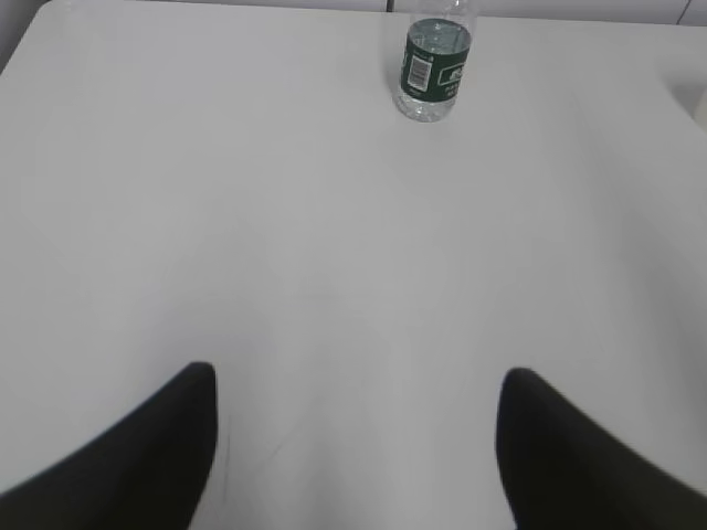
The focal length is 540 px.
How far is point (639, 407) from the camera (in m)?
0.36
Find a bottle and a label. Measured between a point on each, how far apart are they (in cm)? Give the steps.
Bottle: at (440, 32), depth ≈ 48.2 cm
Label: at (431, 76), depth ≈ 50.9 cm
Difference in the image plane ≈ 3.0 cm
Depth difference = 50.9 - 48.2 = 2.7 cm
Total distance = √(difference in the image plane² + depth difference²) = √(3.0² + 2.7²) = 4.0 cm
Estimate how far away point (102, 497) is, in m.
0.07
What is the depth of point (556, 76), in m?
0.61
